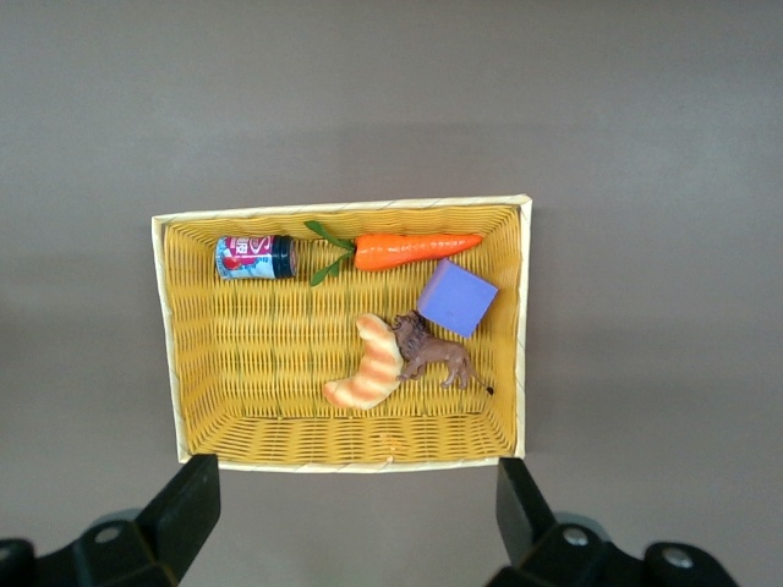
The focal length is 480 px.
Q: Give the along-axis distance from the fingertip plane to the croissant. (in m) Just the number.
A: 0.363
